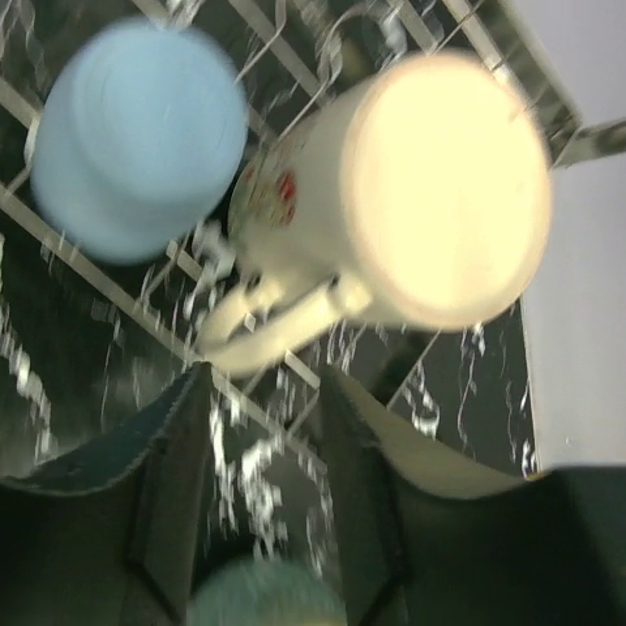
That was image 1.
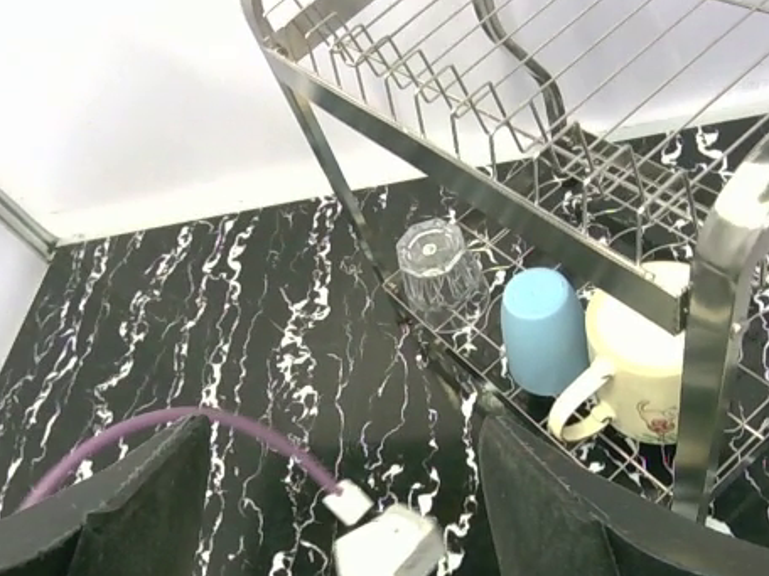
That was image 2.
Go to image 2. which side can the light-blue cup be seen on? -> Right
